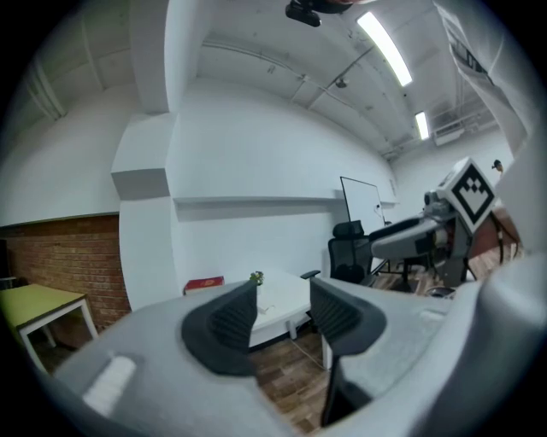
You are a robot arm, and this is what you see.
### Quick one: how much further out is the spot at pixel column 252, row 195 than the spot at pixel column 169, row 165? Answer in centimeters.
Measured from the camera, the spot at pixel column 252, row 195 sits behind the spot at pixel column 169, row 165 by 34.6 cm.

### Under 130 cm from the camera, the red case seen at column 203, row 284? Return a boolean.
True

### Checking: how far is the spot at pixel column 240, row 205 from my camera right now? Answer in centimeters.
The spot at pixel column 240, row 205 lies at roughly 110.5 cm from the camera.

